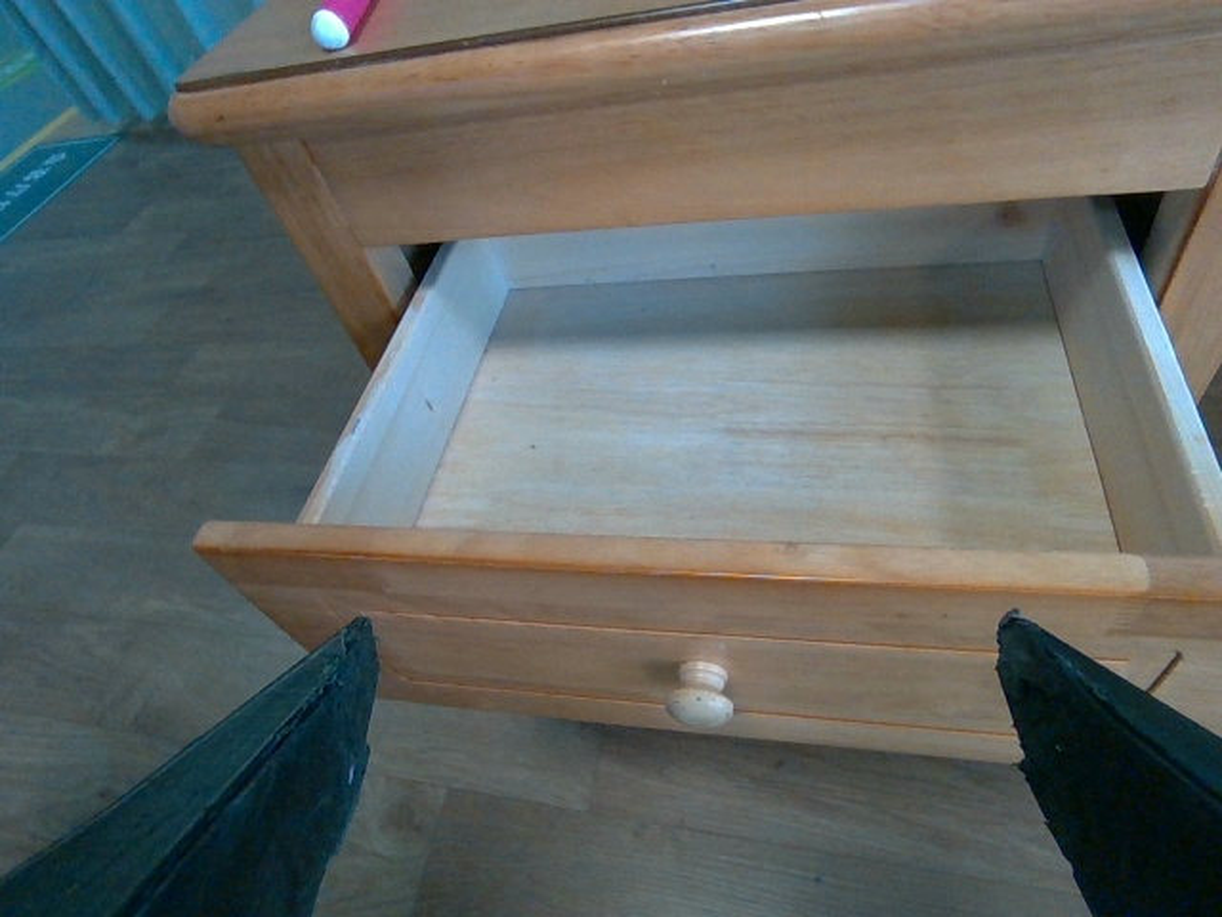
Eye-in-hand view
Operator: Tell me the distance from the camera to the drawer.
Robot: 38.8 cm
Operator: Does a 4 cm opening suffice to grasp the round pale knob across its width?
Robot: yes
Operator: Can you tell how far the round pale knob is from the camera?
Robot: 27.5 cm
